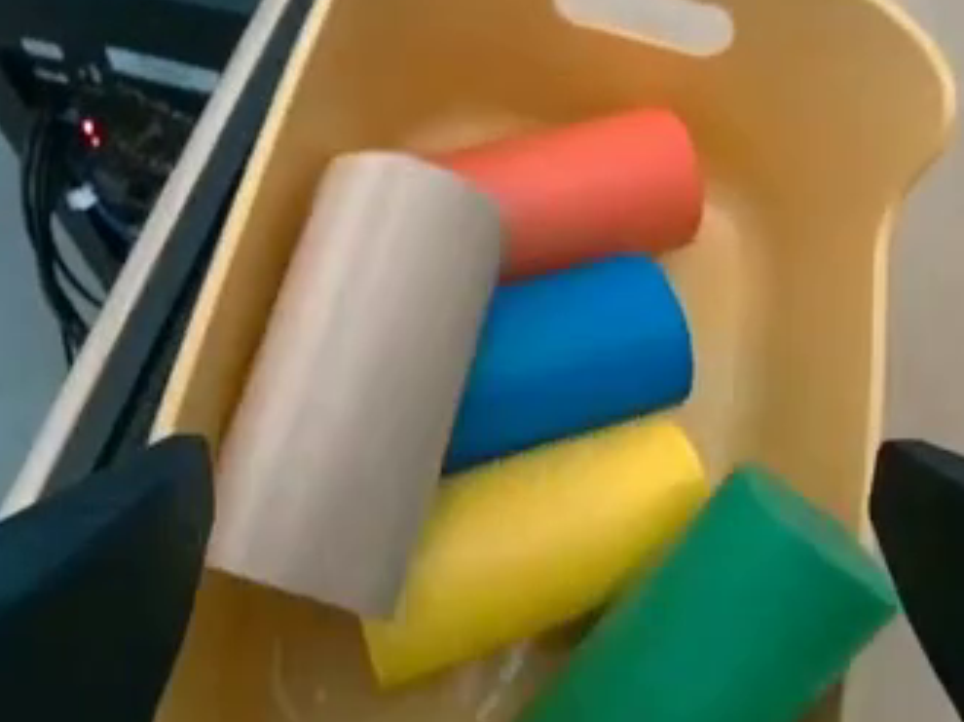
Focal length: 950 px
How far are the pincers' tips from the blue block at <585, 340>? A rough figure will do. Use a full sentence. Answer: The blue block at <585, 340> is located 5 cm from the end effector's fingertips.
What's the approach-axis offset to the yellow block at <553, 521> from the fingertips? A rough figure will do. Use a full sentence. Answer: In the pointing direction, the distance still to close between the jaws and the yellow block at <553, 521> is 3 cm.
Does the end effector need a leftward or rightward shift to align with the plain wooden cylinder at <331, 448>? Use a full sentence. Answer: The side of the gripper that the plain wooden cylinder at <331, 448> is on is the left.
